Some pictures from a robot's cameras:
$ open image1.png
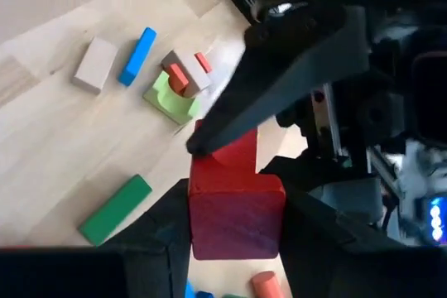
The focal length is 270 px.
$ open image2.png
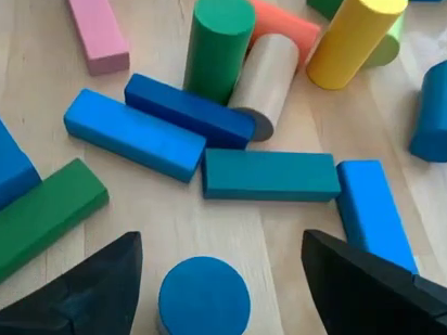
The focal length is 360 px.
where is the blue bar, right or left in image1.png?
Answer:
left
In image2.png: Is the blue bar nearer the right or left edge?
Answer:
left
